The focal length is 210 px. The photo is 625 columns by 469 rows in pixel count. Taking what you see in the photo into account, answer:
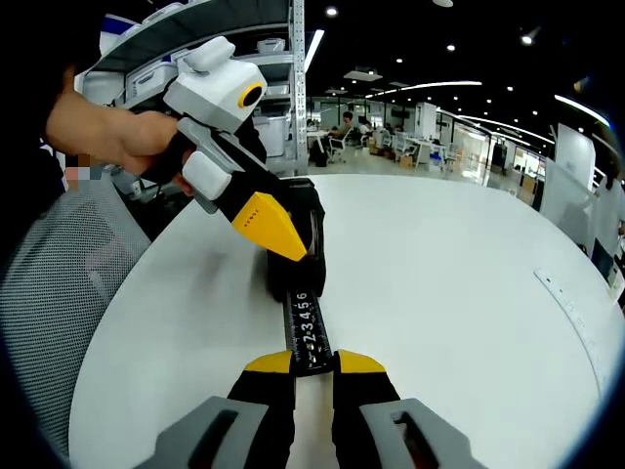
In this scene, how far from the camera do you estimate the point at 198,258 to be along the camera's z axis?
0.226 metres

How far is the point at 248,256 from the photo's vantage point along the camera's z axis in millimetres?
228

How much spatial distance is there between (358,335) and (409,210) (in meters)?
0.259

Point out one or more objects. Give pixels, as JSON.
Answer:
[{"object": "grey mesh chair", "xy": [59, 294]}]

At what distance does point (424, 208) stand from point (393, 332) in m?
0.275

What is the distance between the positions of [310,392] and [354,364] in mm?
44

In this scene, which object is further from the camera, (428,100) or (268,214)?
(428,100)

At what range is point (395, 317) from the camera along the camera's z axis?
0.152m

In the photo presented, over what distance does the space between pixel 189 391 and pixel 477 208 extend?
557mm

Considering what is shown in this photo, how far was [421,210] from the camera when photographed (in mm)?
326

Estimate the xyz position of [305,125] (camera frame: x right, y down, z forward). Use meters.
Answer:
(-0.046, -0.558, 0.814)

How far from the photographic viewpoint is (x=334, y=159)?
4257 millimetres

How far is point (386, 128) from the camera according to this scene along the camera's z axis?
15.950ft

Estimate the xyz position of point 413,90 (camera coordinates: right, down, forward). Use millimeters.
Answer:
(2701, -4374, 3959)

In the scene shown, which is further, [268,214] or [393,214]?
[393,214]

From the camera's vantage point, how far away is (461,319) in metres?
0.141

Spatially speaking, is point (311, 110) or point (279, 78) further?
point (311, 110)

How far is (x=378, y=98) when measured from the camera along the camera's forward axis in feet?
15.236
